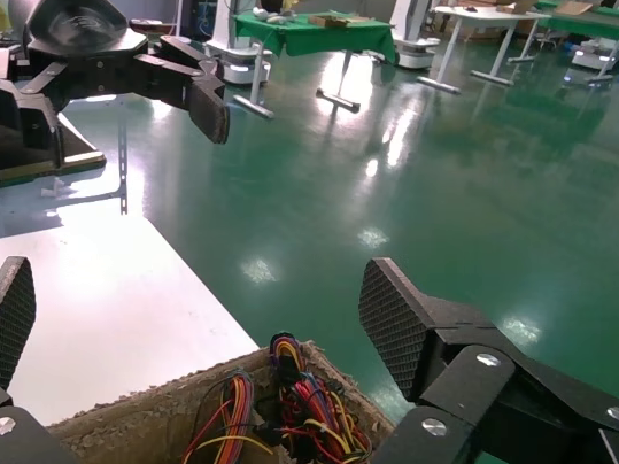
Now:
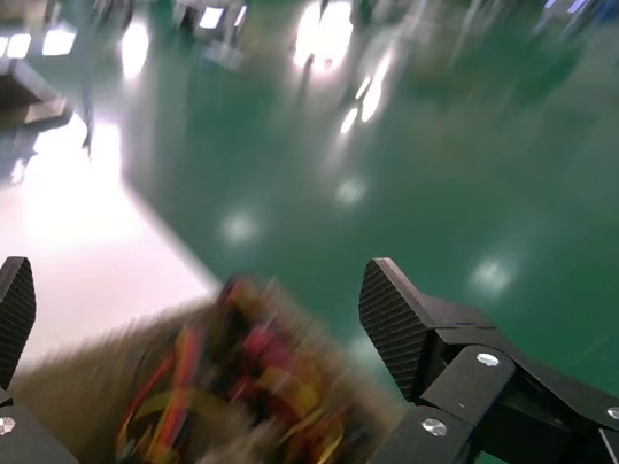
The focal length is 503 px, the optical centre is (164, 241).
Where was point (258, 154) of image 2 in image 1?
[284, 200]
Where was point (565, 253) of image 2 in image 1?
[594, 307]
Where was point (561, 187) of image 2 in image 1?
[588, 241]
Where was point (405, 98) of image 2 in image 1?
[430, 147]
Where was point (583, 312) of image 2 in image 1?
[614, 369]
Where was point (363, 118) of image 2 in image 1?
[387, 167]
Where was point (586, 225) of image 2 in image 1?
[616, 280]
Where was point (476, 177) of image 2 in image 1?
[501, 228]
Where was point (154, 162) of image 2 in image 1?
[182, 205]
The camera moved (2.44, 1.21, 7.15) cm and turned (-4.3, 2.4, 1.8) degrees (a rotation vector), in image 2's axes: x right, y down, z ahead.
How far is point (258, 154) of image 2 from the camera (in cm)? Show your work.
In image 1: (284, 200)
Lens distortion: small
Corrected for the turn = (284, 200) rotated by (4.3, -2.4, -1.8) degrees = (261, 159)
Shift in y = 159 - 154 = 5 px, too small to triangulate
Depth by eye ≈ 268.6 cm
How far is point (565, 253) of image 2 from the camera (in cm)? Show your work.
In image 1: (594, 307)
Lens distortion: small
Corrected for the turn = (594, 307) rotated by (4.3, -2.4, -1.8) degrees = (558, 255)
Shift in x = 558 - 565 = -7 px, too small to triangulate
Depth by eye ≈ 208.1 cm
